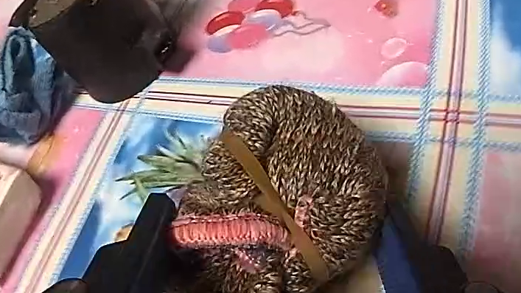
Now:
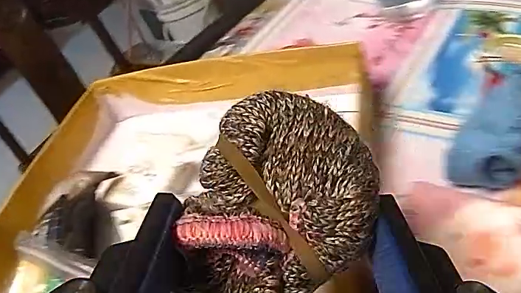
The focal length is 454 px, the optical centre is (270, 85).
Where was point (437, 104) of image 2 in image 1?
hidden
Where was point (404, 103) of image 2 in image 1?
hidden
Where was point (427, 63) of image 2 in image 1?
hidden
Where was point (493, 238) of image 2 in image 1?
out of view
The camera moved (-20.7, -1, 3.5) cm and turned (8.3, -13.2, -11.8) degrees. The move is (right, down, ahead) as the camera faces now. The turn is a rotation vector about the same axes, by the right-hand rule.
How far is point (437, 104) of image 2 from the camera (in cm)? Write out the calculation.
In image 1: hidden, so can't triangulate
Depth by eye ≈ 28.4 cm
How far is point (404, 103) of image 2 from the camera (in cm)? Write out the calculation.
In image 1: hidden, so can't triangulate
Depth by eye ≈ 29.7 cm
